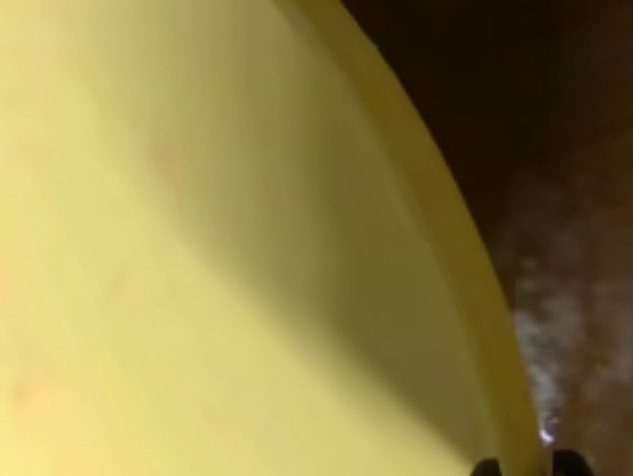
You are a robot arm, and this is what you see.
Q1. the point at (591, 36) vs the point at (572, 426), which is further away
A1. The point at (572, 426)

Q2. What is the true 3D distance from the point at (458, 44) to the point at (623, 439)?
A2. ~9 cm

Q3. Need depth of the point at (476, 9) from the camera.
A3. ~16 cm

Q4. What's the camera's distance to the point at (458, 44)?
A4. ~16 cm

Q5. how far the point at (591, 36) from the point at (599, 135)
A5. ~2 cm

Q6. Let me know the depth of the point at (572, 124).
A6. ~16 cm

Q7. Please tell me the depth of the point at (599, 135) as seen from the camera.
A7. ~16 cm

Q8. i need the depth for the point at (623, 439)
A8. ~17 cm

